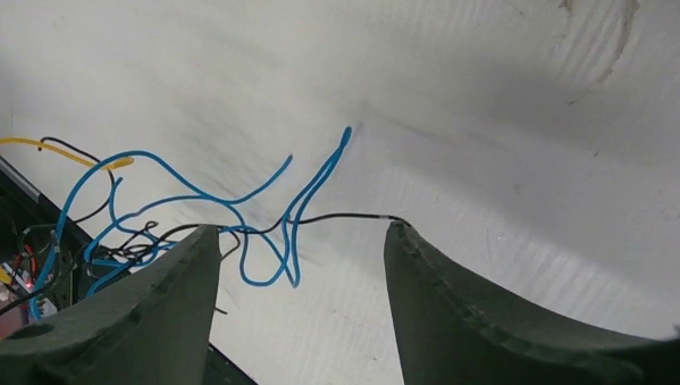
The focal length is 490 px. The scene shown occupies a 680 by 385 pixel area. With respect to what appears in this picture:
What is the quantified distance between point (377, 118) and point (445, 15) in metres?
0.046

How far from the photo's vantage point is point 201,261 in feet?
0.386

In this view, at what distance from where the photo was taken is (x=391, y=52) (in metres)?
0.181

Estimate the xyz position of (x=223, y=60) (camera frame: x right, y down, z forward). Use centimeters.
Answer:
(-5.6, -6.3, 22.8)

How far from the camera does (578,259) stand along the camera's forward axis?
0.166m

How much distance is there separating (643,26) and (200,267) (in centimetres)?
13.6

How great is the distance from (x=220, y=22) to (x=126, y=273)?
0.195 metres

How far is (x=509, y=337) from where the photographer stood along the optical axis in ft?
0.218

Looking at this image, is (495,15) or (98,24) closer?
(495,15)

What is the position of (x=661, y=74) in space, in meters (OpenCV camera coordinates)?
(0.089, -0.033, 0.140)

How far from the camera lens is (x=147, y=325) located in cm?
7.9

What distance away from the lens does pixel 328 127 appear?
206mm

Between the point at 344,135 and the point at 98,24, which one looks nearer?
the point at 344,135

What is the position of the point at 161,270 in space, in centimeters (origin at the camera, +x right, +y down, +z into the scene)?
(-3.7, 1.6, 10.1)

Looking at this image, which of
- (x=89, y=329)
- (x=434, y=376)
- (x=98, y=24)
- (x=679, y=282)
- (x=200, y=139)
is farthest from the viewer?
(x=98, y=24)

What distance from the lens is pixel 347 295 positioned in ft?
0.738

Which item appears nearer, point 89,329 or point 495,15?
point 89,329

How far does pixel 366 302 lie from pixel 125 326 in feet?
0.513

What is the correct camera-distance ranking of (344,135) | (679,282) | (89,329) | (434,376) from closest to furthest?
(89,329) → (434,376) → (679,282) → (344,135)

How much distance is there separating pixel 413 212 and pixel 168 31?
6.11 inches

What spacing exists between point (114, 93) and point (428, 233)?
8.12 inches

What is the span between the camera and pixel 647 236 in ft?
0.504

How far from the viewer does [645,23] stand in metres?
0.139
